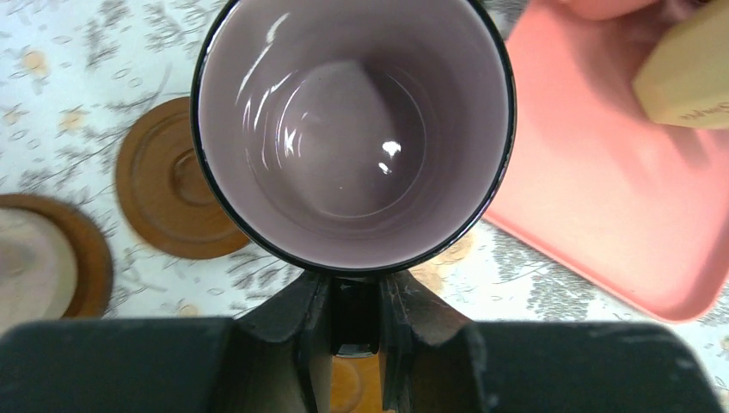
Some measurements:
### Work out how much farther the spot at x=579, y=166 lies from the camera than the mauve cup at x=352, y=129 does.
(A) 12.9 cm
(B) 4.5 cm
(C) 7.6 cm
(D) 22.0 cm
(A)

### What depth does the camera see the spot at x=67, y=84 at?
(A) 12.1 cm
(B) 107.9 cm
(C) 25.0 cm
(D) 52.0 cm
(C)

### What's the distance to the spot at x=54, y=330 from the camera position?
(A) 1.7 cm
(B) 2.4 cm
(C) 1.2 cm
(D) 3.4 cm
(D)

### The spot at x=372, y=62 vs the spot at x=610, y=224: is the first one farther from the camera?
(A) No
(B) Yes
(A)

